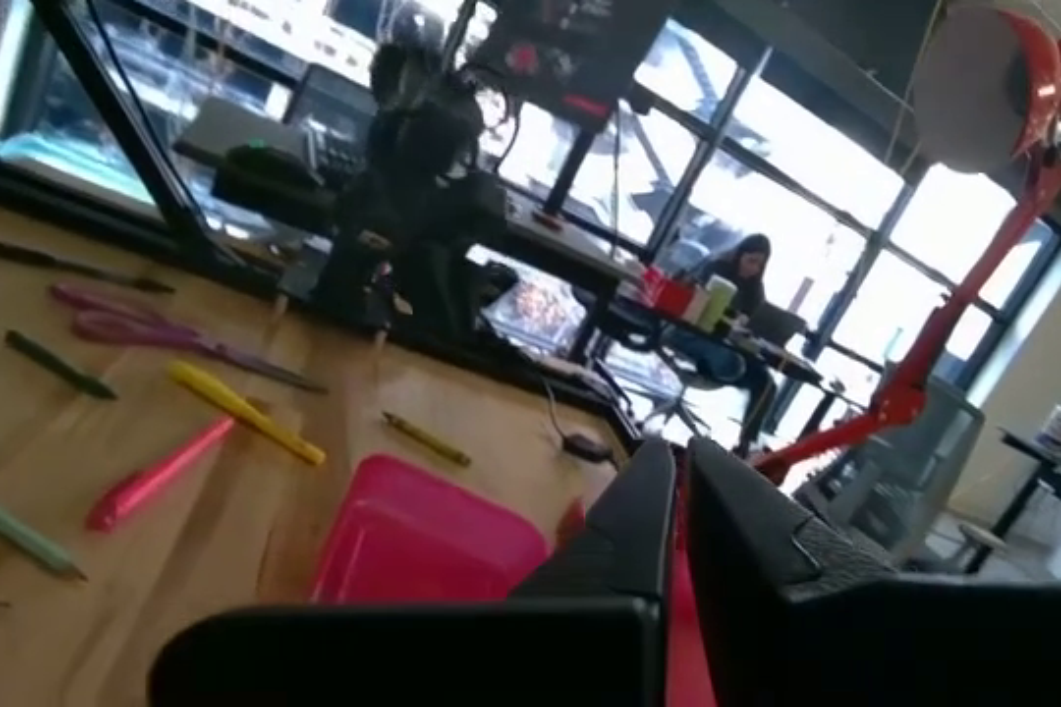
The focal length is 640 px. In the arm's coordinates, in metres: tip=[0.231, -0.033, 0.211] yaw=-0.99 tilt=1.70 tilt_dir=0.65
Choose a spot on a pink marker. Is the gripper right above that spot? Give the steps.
Pink marker: pixel (150, 480)
Spot straight below the gripper: below the picture
Error right in the picture ~ -0.198 m
Error up in the picture ~ 0.225 m
Picture right, in the arm's axes = (cos(yaw), sin(yaw)) = (cos(-0.99), sin(-0.99)) = (0.549, -0.836)
Picture up, in the arm's axes = (-sin(yaw), cos(yaw)) = (0.836, 0.549)
Move = error right * picture right + error up * picture up = -0.198 * (0.549, -0.836) + 0.225 * (0.836, 0.549) = (0.079, 0.289) m
Goal = tip + move = (0.231, -0.033) + (0.079, 0.289) = (0.310, 0.256) m
Distance to move = sqrt(0.079**2 + 0.289**2) = 0.300 m
Lined up (within 0.02 m)? 0.300 >= 0.02, so no
